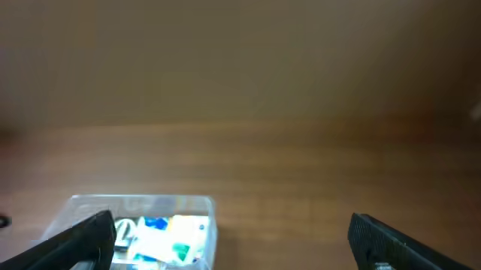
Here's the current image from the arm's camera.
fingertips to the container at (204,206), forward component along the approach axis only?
304 millimetres more.
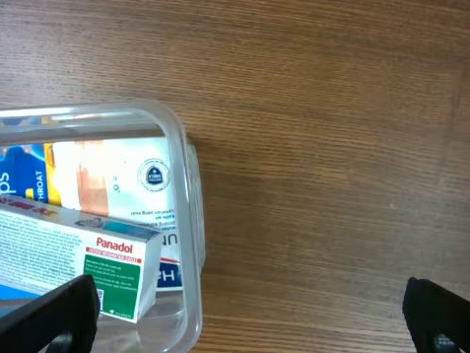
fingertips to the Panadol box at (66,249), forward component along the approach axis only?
76 millimetres more.
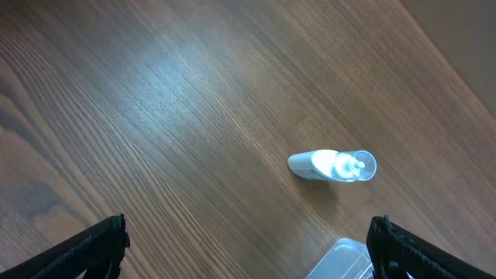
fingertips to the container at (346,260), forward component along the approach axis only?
185 millimetres more.
